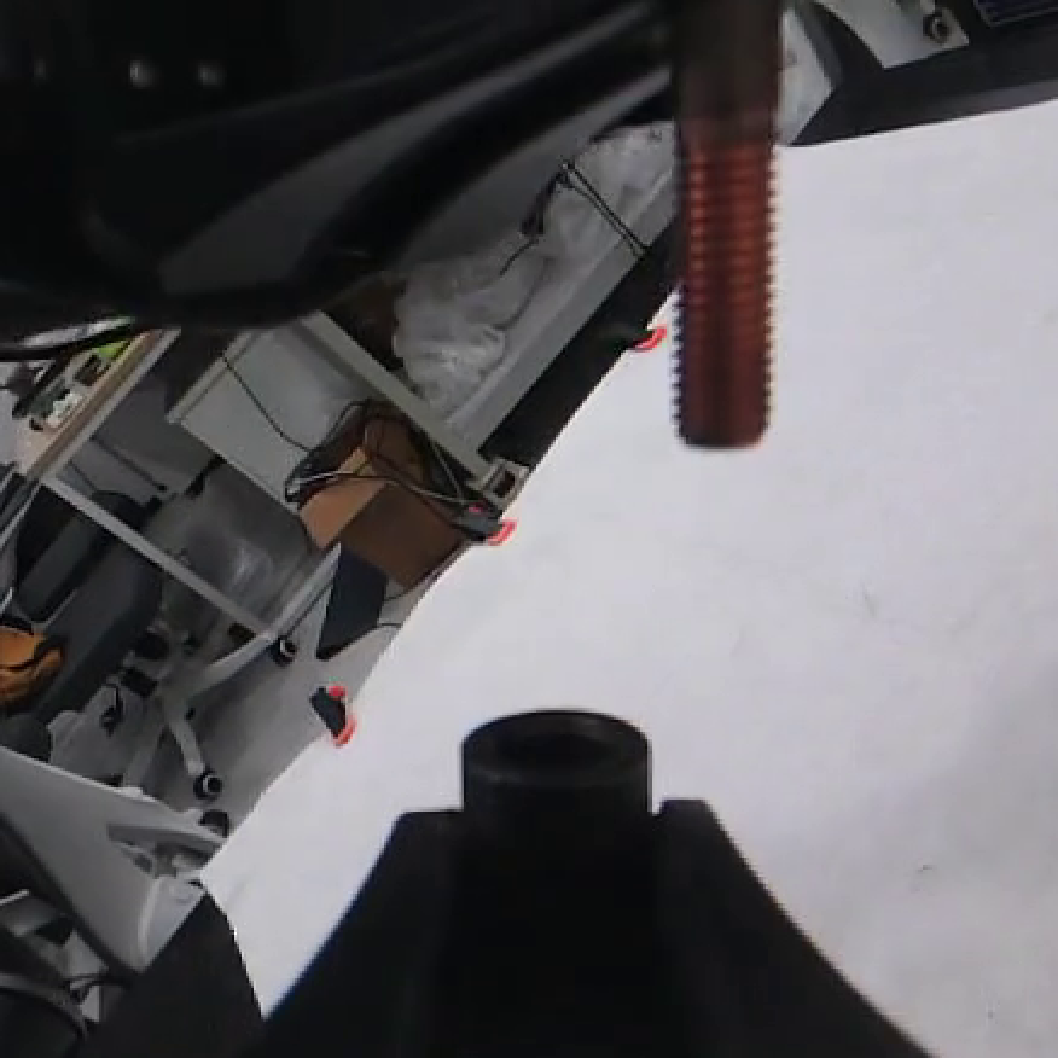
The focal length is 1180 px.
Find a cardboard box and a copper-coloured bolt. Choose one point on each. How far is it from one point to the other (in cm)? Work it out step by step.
Cardboard box: pixel (368, 508), depth: about 219.1 cm
Copper-coloured bolt: pixel (733, 356), depth: about 11.3 cm
Gap in the image plane: about 35.1 cm
Depth gap = 219.1 - 11.3 = 207.8 cm
Distance = sqrt(gap in the image plane^2 + depth gap^2) = sqrt(35.1^2 + 207.8^2) = 210.7 cm
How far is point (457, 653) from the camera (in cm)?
65.3
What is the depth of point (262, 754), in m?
2.291
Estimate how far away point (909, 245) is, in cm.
59.9
